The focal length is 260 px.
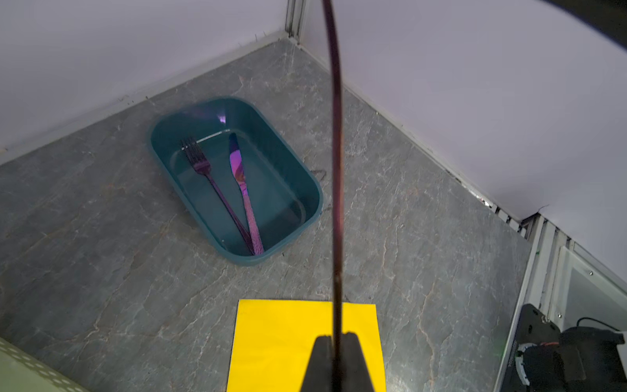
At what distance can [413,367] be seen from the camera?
363mm

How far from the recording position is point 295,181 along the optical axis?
1.429ft

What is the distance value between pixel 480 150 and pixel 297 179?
41.2 centimetres

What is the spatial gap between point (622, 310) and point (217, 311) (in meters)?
0.759

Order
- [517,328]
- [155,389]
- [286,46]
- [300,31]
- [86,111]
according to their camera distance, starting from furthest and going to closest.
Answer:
[300,31] → [286,46] → [86,111] → [517,328] → [155,389]

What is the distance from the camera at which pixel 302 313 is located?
0.365 metres

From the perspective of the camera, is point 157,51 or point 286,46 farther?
point 286,46

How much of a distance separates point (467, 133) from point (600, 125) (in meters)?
0.204

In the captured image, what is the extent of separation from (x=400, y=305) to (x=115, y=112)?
546mm

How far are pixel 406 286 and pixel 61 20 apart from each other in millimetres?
594

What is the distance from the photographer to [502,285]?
0.457 m

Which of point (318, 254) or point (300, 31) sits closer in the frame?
point (318, 254)

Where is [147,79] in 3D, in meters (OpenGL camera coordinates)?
(-0.299, 0.197, -0.506)

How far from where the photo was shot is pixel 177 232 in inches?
15.22

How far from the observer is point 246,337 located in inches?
13.37

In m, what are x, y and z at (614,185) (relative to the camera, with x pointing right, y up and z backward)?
(0.550, 0.017, -0.446)

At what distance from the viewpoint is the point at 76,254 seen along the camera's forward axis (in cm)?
35.0

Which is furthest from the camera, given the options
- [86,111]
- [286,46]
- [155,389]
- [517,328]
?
[286,46]

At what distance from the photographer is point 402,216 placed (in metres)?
0.480

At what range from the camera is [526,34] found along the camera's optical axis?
40.9 cm

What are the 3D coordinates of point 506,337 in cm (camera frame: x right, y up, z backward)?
(31.9, -21.9, -41.2)

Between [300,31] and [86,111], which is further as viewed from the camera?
[300,31]

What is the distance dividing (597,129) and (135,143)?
76.3 centimetres
